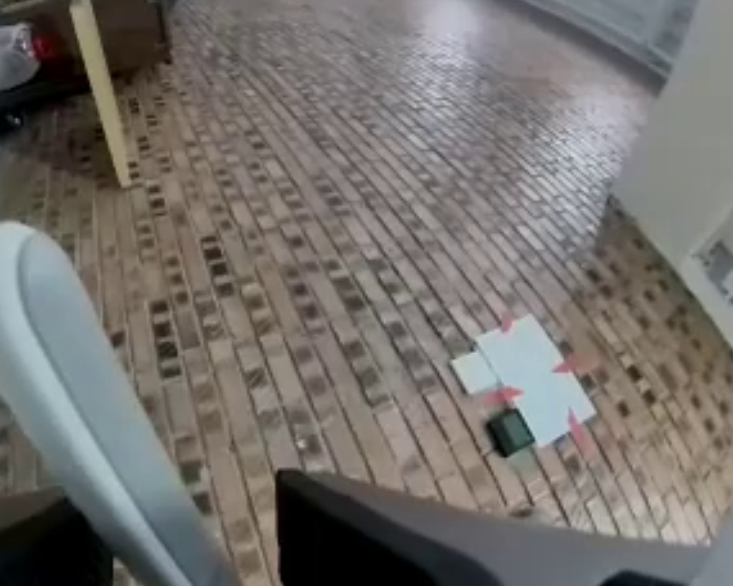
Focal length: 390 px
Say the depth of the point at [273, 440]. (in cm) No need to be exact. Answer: Roughly 75 cm.
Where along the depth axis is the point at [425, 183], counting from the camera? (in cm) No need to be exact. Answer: Roughly 140 cm.
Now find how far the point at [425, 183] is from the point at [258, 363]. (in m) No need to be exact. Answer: Roughly 0.89 m.
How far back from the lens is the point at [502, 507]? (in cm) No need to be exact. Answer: Roughly 79 cm.
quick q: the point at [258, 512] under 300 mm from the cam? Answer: No.
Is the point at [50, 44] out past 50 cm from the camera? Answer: Yes.
